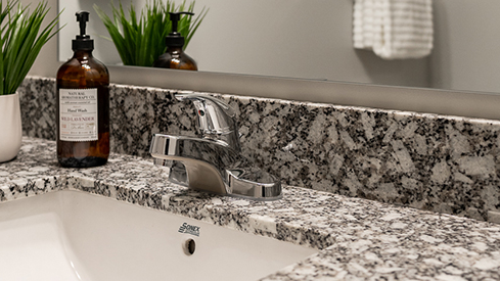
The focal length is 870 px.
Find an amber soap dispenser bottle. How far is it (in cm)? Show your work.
Position in the image: (84, 104)
Edge pixels: (82, 11), (85, 166)
Span in the image = √((85 - 82)² + (166 - 11)²) = 155 px
Physical span ≈ 19.7 cm
Depth = focal length × physical span / span in the image = 870 × 19.7 / 155 = 110.6 cm
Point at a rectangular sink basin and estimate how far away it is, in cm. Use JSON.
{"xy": [87, 260], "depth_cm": 104.6}
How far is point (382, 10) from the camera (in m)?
0.97
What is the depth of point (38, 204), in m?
1.07
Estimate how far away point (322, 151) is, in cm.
99.6
